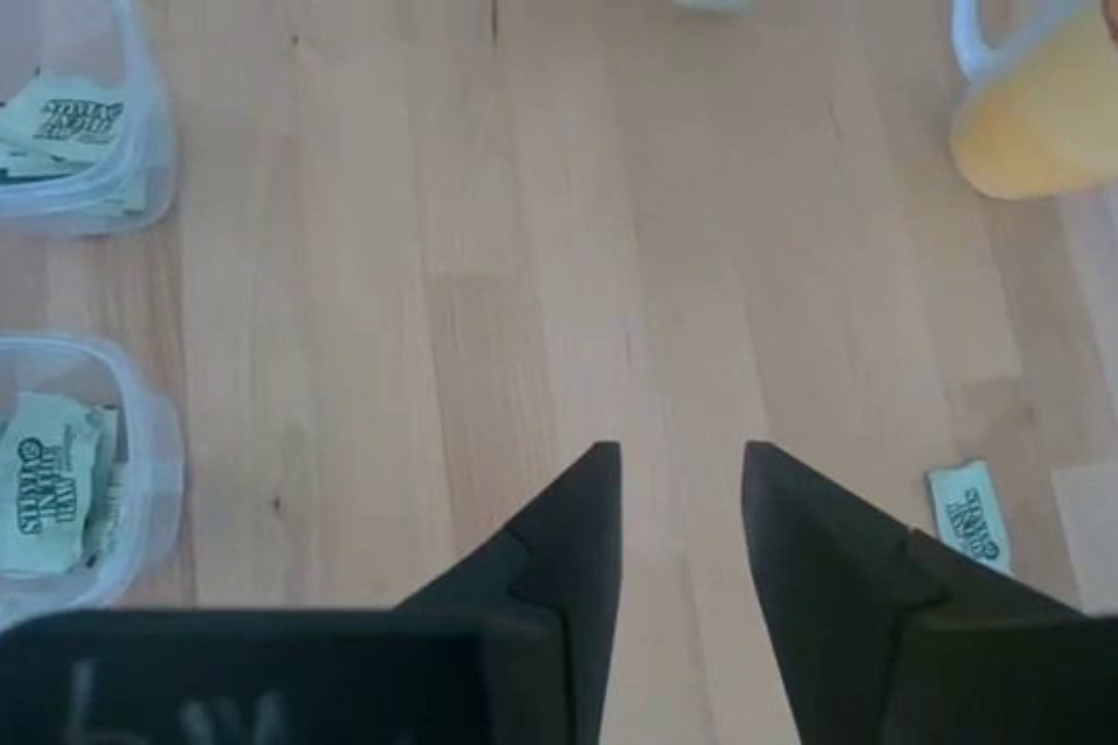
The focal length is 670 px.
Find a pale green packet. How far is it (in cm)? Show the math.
Position in the image: (52, 435)
Opposite edges: (28, 574), (58, 396)
Apparent size = √((58 − 28)² + (574 − 396)²) = 181 px
True size ≈ 5.9 cm
Distance from the camera = focal length × true size / apparent size = 670 × 5.9 / 181 = 21.8 cm
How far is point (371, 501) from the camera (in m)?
0.26
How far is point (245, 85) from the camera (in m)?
0.28
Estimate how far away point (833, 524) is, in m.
0.07
